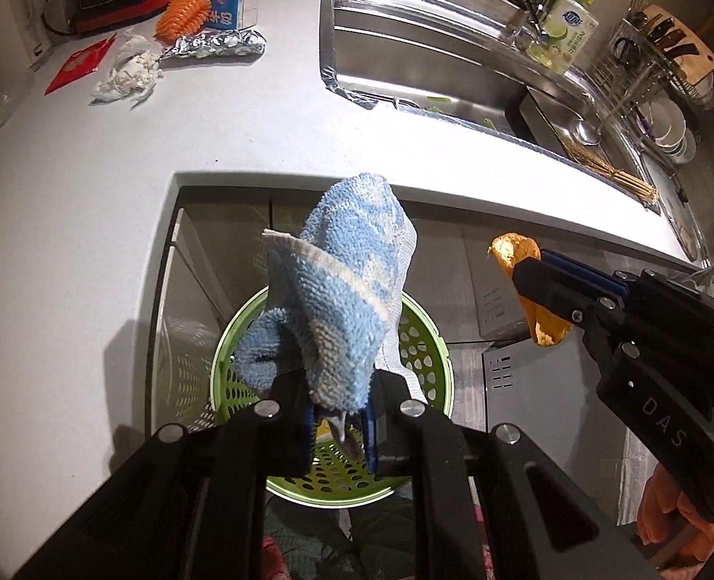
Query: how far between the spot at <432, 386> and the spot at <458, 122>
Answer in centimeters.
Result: 30.2cm
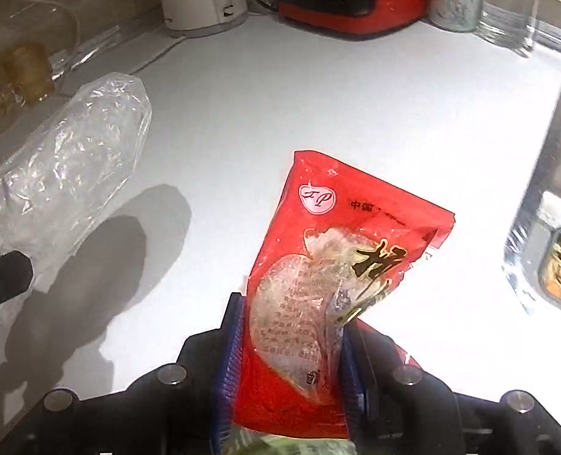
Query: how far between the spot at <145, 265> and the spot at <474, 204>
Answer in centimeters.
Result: 26.4cm
